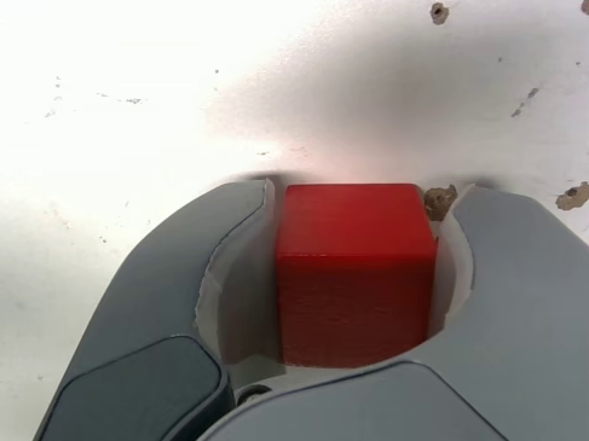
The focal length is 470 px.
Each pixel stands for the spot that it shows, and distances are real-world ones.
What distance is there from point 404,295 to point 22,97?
127 mm

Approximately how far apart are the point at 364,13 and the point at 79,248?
0.407 ft

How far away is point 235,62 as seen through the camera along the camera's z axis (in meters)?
0.133

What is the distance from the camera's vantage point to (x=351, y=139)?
143 mm

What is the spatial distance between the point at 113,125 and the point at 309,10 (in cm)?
6.8

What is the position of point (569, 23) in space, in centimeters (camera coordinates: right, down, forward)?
(7.0, -5.1, 12.4)

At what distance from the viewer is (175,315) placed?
80 millimetres

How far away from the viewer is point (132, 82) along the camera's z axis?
0.451ft

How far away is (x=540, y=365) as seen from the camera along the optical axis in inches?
2.50

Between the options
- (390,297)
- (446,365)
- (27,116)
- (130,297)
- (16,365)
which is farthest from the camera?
(16,365)

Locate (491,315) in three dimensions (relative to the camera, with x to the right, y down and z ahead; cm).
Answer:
(2.9, 1.4, 7.2)

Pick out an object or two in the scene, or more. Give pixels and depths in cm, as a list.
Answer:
- red block (356, 274): 11.7 cm

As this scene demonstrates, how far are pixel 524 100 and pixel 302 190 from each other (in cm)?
6.7

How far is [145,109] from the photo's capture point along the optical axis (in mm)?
141

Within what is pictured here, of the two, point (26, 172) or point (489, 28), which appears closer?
point (489, 28)

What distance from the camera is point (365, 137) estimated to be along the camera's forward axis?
0.466 feet

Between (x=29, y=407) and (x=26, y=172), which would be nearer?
(x=26, y=172)

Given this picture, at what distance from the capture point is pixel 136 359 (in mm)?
72
